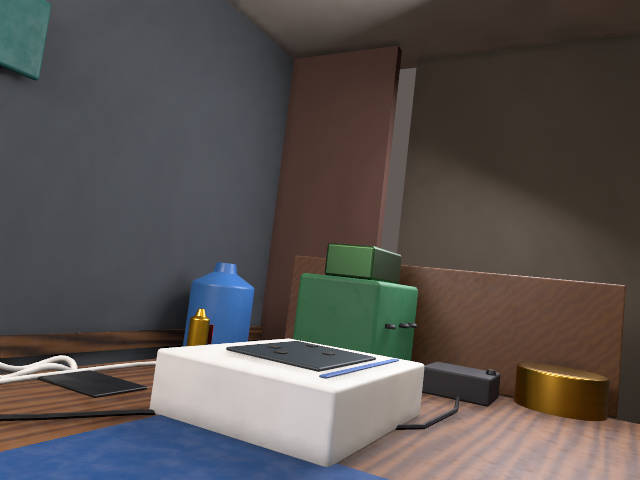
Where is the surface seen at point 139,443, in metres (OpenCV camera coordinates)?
(-0.359, 0.405, 1.001)

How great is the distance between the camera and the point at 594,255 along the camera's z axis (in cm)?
268.2

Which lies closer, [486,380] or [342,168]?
[486,380]

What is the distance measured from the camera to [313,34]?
3148 millimetres

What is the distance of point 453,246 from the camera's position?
3.04 meters

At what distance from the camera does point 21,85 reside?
184.9 cm

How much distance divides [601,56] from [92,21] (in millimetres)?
2606

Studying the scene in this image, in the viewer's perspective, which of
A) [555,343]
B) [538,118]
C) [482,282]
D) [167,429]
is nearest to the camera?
[167,429]

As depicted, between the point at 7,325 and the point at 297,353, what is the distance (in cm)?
120.8

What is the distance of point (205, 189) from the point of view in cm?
274.8

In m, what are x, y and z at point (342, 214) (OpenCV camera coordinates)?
(0.139, -0.158, 3.109)

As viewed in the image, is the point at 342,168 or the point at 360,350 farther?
the point at 342,168

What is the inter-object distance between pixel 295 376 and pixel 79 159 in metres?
1.50

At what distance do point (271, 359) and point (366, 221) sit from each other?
188.0 centimetres

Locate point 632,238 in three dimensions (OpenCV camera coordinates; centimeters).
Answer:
(162.2, -0.8, 261.1)

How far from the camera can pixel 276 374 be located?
1.08 metres

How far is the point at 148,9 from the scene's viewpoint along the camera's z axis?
233.4 centimetres

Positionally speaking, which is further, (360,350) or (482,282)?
(482,282)

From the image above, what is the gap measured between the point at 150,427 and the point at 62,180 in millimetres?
1296

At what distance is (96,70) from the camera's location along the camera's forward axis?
83.34 inches

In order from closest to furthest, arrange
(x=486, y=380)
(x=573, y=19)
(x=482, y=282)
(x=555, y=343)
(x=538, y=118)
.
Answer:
1. (x=486, y=380)
2. (x=555, y=343)
3. (x=482, y=282)
4. (x=573, y=19)
5. (x=538, y=118)

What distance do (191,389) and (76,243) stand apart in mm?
1203

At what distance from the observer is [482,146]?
303.8 centimetres
